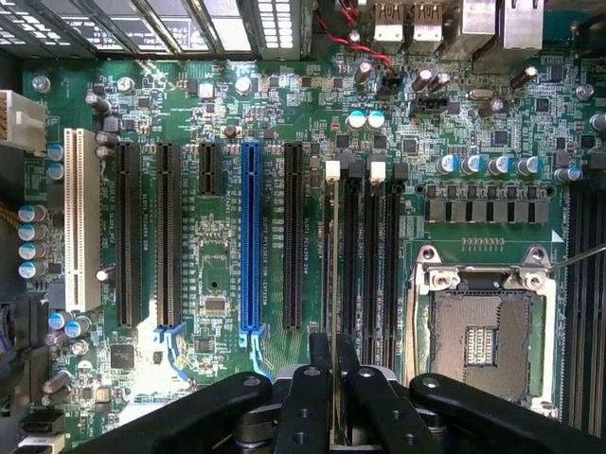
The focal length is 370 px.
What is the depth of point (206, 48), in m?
0.178
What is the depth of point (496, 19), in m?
0.158
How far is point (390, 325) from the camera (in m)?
0.186
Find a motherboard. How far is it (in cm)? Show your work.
Location: (249, 207)
Edge pixels: (44, 253), (567, 231)
Size in pixels = sqrt((567 - 44)^2 + (253 - 231)^2) = 523 px
Physical size: about 26.4 cm
Depth = focal length * physical size / size in pixels = 370 * 26.4 / 523 = 18.7 cm
